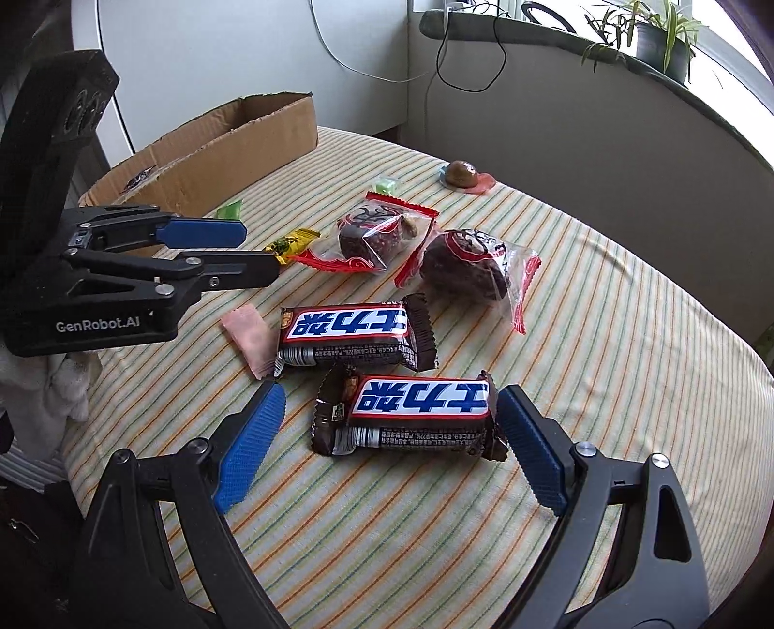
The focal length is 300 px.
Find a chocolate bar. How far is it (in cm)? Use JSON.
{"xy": [388, 333], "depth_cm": 13.0}
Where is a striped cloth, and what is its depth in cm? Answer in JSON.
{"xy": [366, 538], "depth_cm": 9.1}
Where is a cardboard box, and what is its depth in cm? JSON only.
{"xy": [221, 151], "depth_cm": 19.6}
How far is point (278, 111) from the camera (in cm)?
21.7
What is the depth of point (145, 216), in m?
0.122
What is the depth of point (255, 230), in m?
0.206
